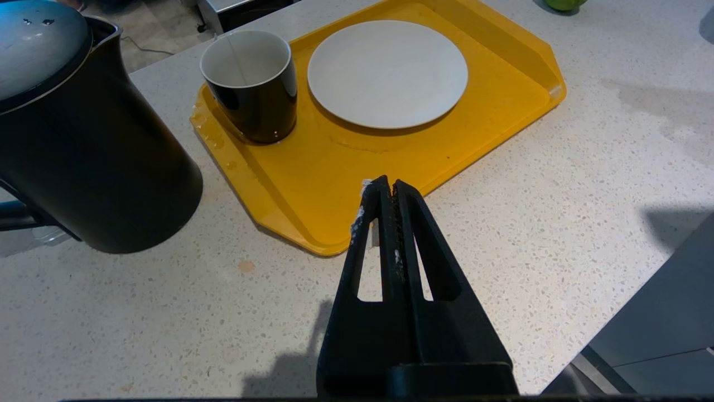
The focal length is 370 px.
### If a gripper meant to grasp the rightmost of the black mug or the kettle in the image slipped onto the other one, which did it end up grasping?
A. the kettle
B. the black mug
A

### If the black mug tows the kettle behind it, which way is the pair heading in the image, left or right?
A. right
B. left
A

